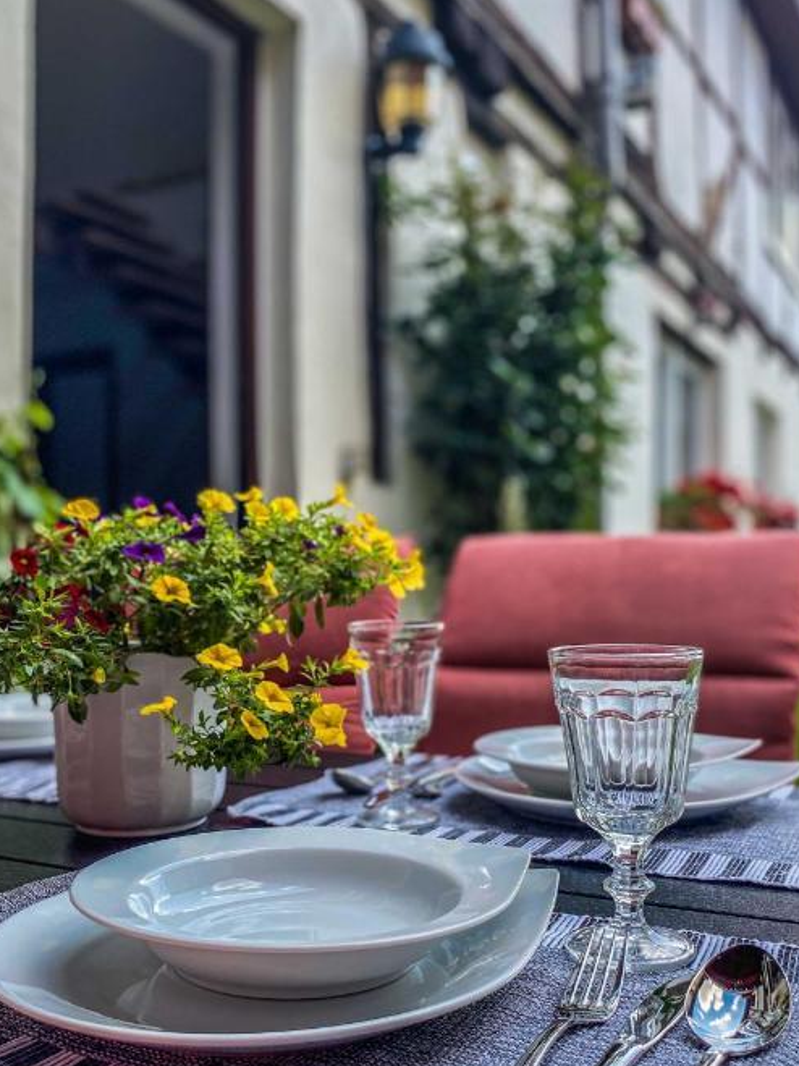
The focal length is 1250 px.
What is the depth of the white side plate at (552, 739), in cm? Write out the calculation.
Opposite edges: (473, 745), (759, 748)
Real size ~ 26.2 cm
Apparent size = sqrt((759 - 473)**2 + (748 - 745)**2) = 286 px
Depth = focal length * real size / apparent size = 1250 * 26.2 / 286 = 114.5 cm
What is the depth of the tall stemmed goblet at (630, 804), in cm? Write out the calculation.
Opposite edges: (629, 643), (629, 971)
Real size ~ 17.9 cm
Apparent size = 971 - 643 = 328 px
Depth = focal length * real size / apparent size = 1250 * 17.9 / 328 = 68.2 cm
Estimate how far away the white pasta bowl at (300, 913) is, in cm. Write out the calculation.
Opposite edges: (70, 898), (516, 898)
Real size ~ 22.9 cm
Apparent size = 516 - 70 = 446 px
Depth = focal length * real size / apparent size = 1250 * 22.9 / 446 = 64.2 cm
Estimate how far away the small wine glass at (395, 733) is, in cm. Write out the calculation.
Opposite edges: (395, 619), (395, 829)
Real size ~ 17.0 cm
Apparent size = 829 - 619 = 210 px
Depth = focal length * real size / apparent size = 1250 * 17.0 / 210 = 101.2 cm
